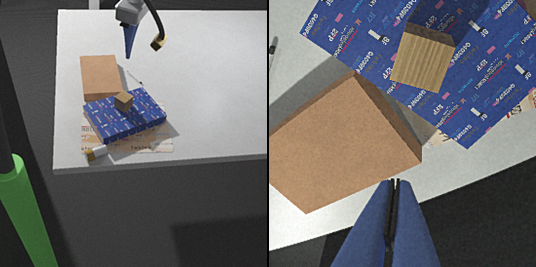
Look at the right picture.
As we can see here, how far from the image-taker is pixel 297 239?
50.0 centimetres

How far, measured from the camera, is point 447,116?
28.2 centimetres

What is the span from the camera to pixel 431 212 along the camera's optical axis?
78.5cm

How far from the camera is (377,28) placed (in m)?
0.234

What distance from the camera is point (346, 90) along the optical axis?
0.896 ft

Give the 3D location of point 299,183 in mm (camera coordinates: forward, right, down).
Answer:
(357, -144, 69)

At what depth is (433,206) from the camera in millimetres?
794

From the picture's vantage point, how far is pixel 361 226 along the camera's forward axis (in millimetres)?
79

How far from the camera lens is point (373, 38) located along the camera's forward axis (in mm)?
240

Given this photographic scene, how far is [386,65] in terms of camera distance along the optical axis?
254 millimetres
